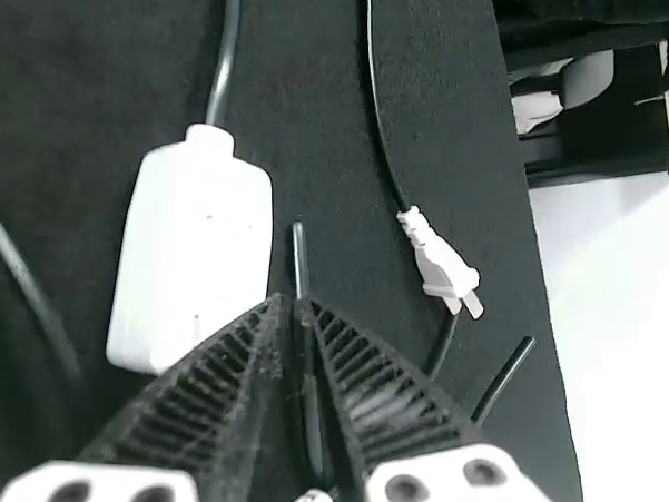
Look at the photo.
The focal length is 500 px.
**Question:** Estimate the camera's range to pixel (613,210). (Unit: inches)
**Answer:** ~50.9 in

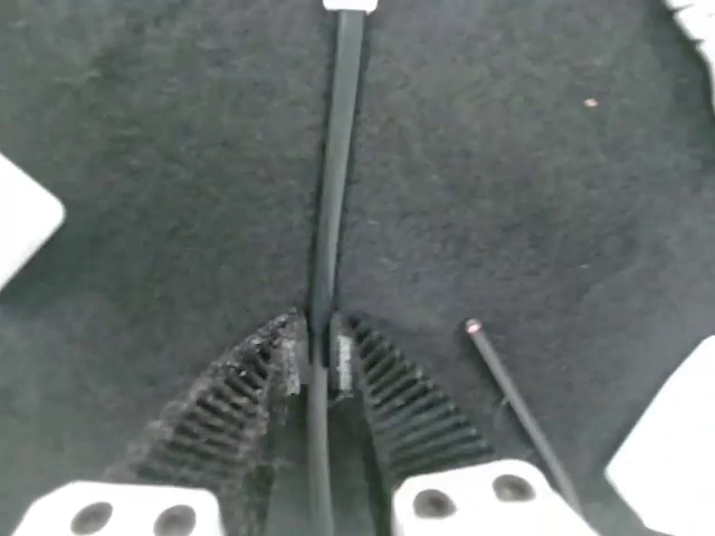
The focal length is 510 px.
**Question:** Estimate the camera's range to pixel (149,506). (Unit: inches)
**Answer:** ~2.8 in

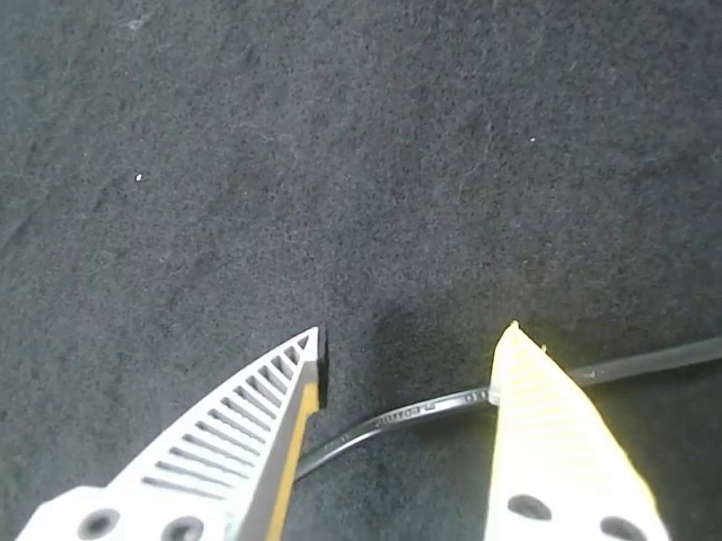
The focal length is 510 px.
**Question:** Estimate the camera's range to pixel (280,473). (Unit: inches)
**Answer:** ~3.6 in

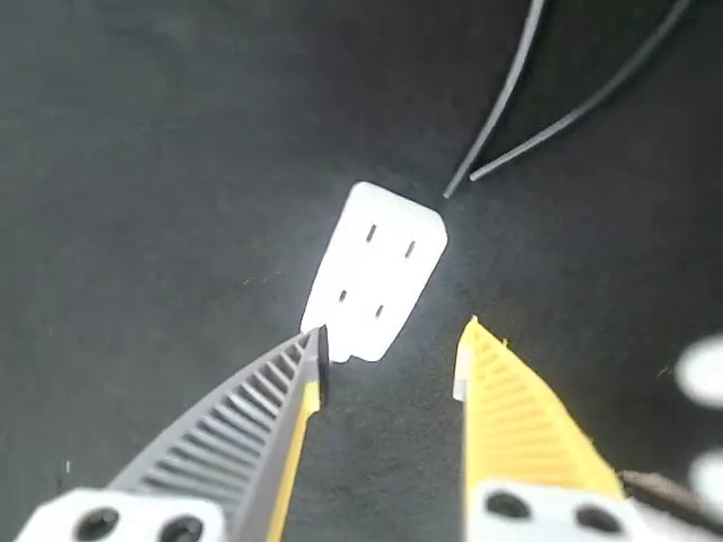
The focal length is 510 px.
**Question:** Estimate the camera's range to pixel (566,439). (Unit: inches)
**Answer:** ~3.5 in

